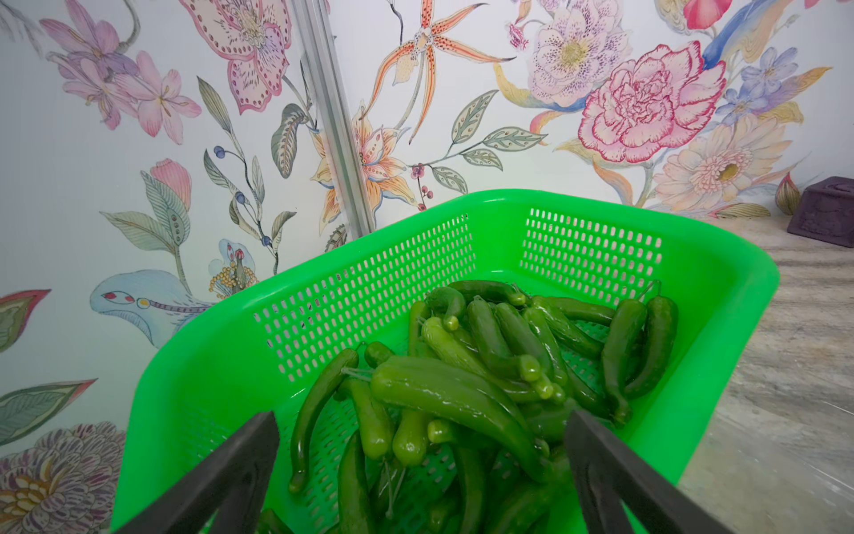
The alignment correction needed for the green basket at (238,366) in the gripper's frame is 0.141 m left and 0.083 m down.
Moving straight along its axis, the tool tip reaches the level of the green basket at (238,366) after 0.108 m.
